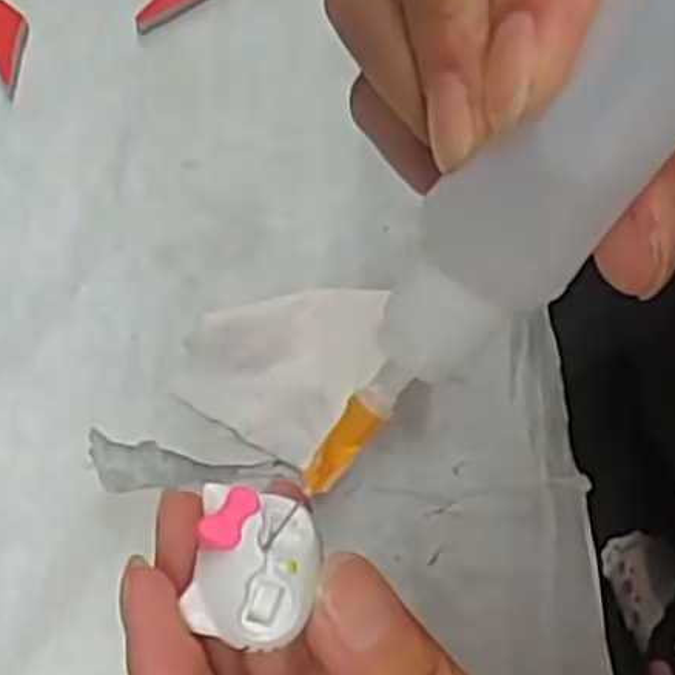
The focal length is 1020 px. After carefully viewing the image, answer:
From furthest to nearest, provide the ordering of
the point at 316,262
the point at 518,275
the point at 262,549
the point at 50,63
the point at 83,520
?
the point at 50,63, the point at 316,262, the point at 83,520, the point at 262,549, the point at 518,275

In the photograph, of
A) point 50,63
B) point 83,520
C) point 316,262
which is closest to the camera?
point 83,520

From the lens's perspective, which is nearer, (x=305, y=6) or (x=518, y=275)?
(x=518, y=275)

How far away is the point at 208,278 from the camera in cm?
29.1

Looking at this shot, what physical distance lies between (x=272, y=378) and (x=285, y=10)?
128 millimetres

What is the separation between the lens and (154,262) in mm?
292

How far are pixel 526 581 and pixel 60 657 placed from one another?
0.117m

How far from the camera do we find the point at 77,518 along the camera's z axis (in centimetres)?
25.9

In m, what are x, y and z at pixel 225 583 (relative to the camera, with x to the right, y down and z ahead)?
(-0.018, 0.039, 0.162)

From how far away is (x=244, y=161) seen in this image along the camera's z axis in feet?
1.010

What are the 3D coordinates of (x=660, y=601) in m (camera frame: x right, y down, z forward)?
(0.097, 0.080, 0.316)

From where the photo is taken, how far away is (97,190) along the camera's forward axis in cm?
30.1

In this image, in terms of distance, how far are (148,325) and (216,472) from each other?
4.7 centimetres

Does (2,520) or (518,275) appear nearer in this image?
(518,275)

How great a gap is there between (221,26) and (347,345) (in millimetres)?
123

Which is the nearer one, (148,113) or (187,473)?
(187,473)

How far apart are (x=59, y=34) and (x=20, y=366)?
0.379 feet

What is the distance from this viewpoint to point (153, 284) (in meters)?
0.289

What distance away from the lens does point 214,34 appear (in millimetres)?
328

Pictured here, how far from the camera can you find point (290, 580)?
0.161 meters

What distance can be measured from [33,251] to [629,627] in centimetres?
21.6

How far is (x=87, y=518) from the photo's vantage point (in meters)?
0.258

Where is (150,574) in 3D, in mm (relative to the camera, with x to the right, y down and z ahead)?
(-30, 38, 162)
